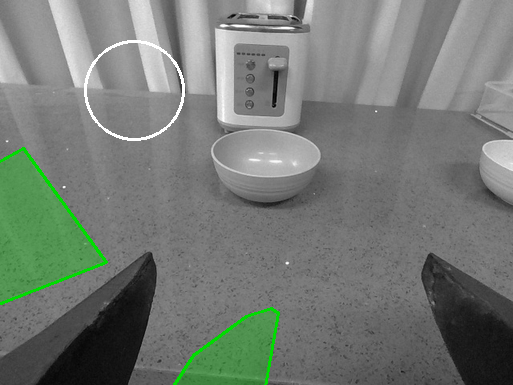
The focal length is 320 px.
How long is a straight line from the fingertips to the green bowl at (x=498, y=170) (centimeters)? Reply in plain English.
From the fingertips, the distance to the green bowl at (x=498, y=170) comes to 41.1 cm.
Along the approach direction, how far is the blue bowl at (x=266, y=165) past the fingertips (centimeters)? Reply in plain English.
Moving straight along its axis, the tool tip reaches the level of the blue bowl at (x=266, y=165) after 34.4 cm.
